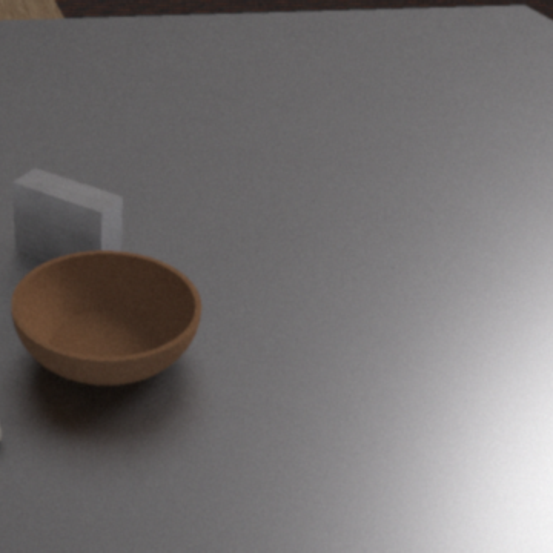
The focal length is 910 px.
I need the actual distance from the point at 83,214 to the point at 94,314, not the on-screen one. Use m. 0.07
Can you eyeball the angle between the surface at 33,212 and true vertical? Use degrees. 0
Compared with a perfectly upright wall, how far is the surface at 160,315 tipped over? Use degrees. 47
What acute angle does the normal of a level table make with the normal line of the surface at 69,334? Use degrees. 0
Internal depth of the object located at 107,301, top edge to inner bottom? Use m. 0.03
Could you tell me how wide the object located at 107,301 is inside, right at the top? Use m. 0.11
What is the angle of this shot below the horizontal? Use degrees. 33
